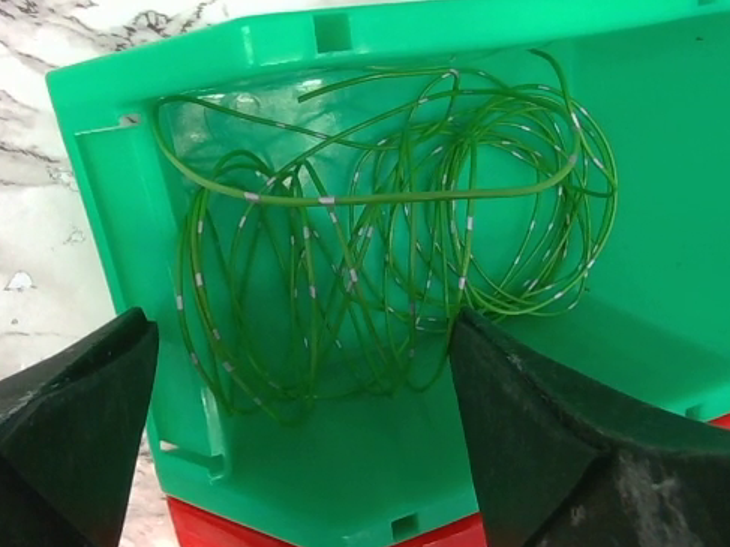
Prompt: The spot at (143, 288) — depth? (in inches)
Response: 5.7 in

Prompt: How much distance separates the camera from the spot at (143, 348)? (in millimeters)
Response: 124 mm

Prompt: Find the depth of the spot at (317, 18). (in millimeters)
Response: 105 mm

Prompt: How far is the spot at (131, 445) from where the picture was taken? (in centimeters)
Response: 11.7 cm

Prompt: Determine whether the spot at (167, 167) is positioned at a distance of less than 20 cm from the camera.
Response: yes

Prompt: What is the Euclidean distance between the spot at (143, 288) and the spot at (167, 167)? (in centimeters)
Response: 3.2 cm

